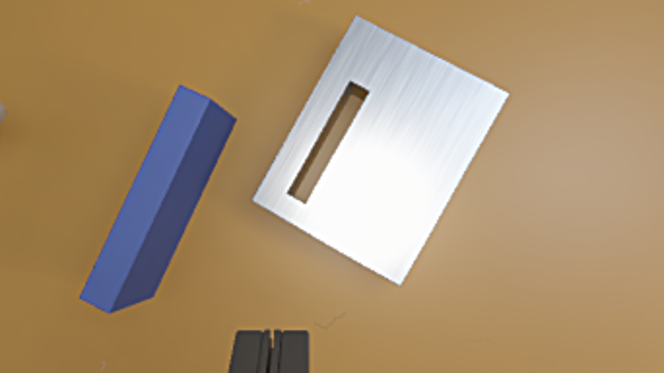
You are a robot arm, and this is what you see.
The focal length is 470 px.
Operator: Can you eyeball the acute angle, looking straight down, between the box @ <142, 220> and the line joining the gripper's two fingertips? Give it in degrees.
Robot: 65 deg
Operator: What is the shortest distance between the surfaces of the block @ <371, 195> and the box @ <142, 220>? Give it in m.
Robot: 0.030 m
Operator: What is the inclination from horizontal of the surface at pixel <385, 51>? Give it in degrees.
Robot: 0 deg
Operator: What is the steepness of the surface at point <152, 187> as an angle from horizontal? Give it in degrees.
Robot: 1 deg
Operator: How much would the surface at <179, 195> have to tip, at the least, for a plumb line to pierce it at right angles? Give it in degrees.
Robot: 90 deg
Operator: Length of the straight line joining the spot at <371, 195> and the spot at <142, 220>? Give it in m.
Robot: 0.099 m
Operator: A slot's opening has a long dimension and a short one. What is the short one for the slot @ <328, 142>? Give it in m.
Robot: 0.011 m
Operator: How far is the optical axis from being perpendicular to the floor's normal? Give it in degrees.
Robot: 85 deg
